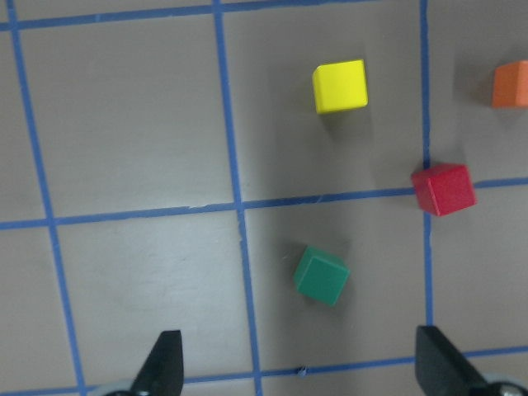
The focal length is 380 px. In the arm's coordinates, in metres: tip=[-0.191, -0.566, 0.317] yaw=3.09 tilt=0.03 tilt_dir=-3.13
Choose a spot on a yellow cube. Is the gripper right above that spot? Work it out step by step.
Yellow cube: pixel (340, 82)
Spot straight below the gripper: (269, 215)
Error right in the picture ≈ 0.078 m
Error up in the picture ≈ 0.154 m
Picture right, in the arm's axes = (cos(yaw), sin(yaw)) = (cos(3.09), sin(3.09)) = (-0.999, 0.052)
Picture up, in the arm's axes = (-sin(yaw), cos(yaw)) = (-0.052, -0.999)
Move = error right * picture right + error up * picture up = 0.078 * (-0.999, 0.052) + 0.154 * (-0.052, -0.999) = (-0.086, -0.150) m
New position = tip + move = (-0.191, -0.566) + (-0.086, -0.150) = (-0.277, -0.716) m
Distance to move = sqrt((-0.086)^2 + (-0.150)^2) = 0.173 m
Lined up (within 0.02 m)? 0.173 >= 0.02, so no
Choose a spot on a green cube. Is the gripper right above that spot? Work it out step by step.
Green cube: pixel (322, 272)
Spot straight below the gripper: (269, 215)
Error right in the picture ≈ 0.059 m
Error up in the picture ≈ -0.061 m
Picture right, in the arm's axes = (cos(yaw), sin(yaw)) = (cos(3.09), sin(3.09)) = (-0.999, 0.052)
Picture up, in the arm's axes = (-sin(yaw), cos(yaw)) = (-0.052, -0.999)
Move = error right * picture right + error up * picture up = 0.059 * (-0.999, 0.052) + (-0.061) * (-0.052, -0.999) = (-0.056, 0.064) m
New position = tip + move = (-0.191, -0.566) + (-0.056, 0.064) = (-0.247, -0.502) m
Distance to move = sqrt((-0.056)^2 + 0.064^2) = 0.085 m
Lined up (within 0.02 m)? 0.085 >= 0.02, so no
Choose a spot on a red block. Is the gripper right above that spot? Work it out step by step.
Red block: pixel (444, 190)
Spot straight below the gripper: (269, 215)
Error right in the picture ≈ 0.199 m
Error up in the picture ≈ 0.034 m
Picture right, in the arm's axes = (cos(yaw), sin(yaw)) = (cos(3.09), sin(3.09)) = (-0.999, 0.052)
Picture up, in the arm's axes = (-sin(yaw), cos(yaw)) = (-0.052, -0.999)
Move = error right * picture right + error up * picture up = 0.199 * (-0.999, 0.052) + 0.034 * (-0.052, -0.999) = (-0.201, -0.024) m
New position = tip + move = (-0.191, -0.566) + (-0.201, -0.024) = (-0.392, -0.590) m
Distance to move = sqrt((-0.201)^2 + (-0.024)^2) = 0.202 m
Lined up (within 0.02 m)? 0.202 >= 0.02, so no
